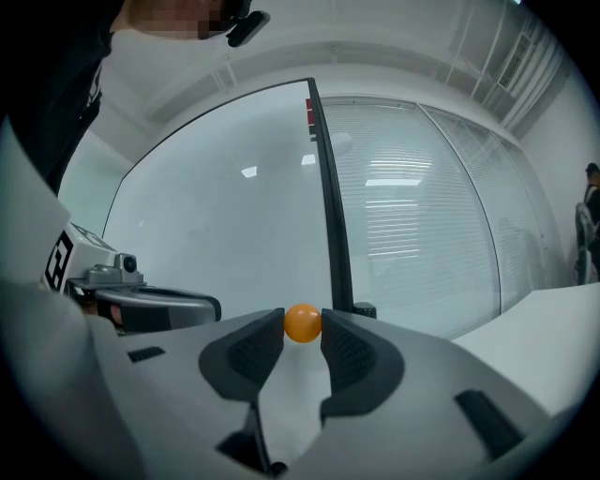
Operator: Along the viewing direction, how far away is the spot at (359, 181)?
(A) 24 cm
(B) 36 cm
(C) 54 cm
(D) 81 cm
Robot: C
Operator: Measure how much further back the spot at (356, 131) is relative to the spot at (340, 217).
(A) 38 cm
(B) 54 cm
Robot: B
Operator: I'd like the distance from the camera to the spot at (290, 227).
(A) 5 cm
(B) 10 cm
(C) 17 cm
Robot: C
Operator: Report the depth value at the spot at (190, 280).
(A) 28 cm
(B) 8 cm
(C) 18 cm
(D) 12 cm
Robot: C
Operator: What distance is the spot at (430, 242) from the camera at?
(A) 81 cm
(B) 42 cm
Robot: B
